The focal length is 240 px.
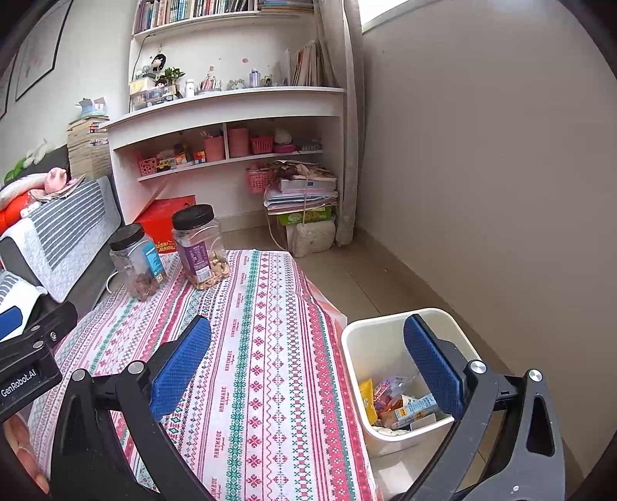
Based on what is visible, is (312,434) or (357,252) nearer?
(312,434)

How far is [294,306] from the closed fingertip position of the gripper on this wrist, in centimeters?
32.0

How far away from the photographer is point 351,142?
0.90 m

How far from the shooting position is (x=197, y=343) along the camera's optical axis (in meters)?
0.09

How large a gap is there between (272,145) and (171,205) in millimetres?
590

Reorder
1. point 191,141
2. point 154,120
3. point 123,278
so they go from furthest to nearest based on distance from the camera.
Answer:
point 191,141 > point 154,120 > point 123,278

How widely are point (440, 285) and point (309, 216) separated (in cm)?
61.3

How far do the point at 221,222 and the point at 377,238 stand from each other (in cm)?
88.5

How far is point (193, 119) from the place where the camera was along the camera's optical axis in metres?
0.71

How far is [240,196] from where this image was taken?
1317 millimetres

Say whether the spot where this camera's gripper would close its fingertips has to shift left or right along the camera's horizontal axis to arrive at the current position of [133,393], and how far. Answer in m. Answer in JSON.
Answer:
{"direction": "left", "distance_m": 0.058}

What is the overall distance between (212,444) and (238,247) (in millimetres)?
1056

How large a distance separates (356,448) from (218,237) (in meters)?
0.45

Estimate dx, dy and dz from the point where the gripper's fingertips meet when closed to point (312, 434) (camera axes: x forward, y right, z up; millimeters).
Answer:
(101, 4, -190)

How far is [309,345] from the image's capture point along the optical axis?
14.25 inches

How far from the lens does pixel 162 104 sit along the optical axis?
600 millimetres

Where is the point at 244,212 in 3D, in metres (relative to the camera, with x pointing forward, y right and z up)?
(1.364, -0.380, 0.233)

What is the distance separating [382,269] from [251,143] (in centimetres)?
87.5

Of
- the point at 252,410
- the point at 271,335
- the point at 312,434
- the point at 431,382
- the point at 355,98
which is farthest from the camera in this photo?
the point at 355,98

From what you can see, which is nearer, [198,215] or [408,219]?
[198,215]

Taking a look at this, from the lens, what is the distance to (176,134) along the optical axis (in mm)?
1002

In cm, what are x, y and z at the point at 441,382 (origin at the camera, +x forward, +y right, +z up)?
(6.9, 5.0, -4.9)

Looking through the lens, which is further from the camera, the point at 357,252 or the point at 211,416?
the point at 357,252

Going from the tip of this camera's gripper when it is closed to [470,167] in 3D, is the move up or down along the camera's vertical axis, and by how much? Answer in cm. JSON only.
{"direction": "up", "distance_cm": 26.5}

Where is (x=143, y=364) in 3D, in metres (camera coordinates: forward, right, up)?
(0.064, -0.061, -0.041)

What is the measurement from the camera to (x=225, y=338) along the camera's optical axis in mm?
374

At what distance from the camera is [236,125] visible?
3.401 ft
